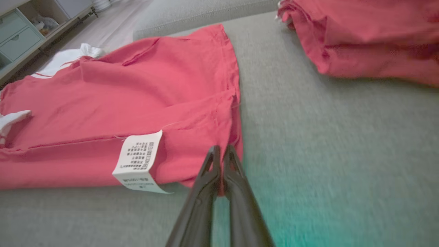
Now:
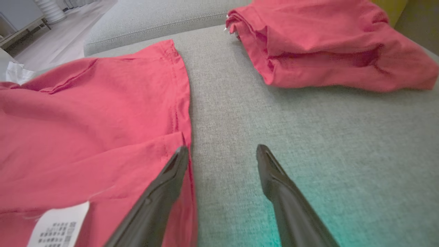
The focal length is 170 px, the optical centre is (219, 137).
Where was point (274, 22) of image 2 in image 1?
[333, 11]
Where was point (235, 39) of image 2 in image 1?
[284, 28]
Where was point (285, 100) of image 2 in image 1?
[337, 89]
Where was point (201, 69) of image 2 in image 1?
[251, 57]
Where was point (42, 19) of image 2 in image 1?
[90, 7]
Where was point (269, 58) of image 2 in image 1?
[324, 47]
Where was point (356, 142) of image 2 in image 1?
[409, 135]
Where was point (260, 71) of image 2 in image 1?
[312, 59]
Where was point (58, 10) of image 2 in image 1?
[104, 0]
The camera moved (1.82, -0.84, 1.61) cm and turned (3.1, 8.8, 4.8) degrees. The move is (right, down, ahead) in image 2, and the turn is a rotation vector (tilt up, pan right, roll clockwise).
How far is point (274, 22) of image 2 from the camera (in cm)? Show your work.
In image 1: (333, 11)
Lens distortion: too large to triangulate
Depth by eye ≈ 13.9 cm
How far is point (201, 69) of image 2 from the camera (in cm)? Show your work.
In image 1: (251, 57)
Lens distortion: small
Corrected for the turn = (251, 57) rotated by (-3.1, -8.8, -4.8) degrees = (218, 68)
Disparity in x = 218 - 201 = 17 px
Pixels from centre = 218 - 219 = -1 px
Depth = (focal length · move right - pixels from centre · move ahead) / disparity = (170 · 1.82 - (-1) · 1.61) / 17 = (309.4 - (-1.61)) / 17 = 311.01 / 17 = 18.3 cm
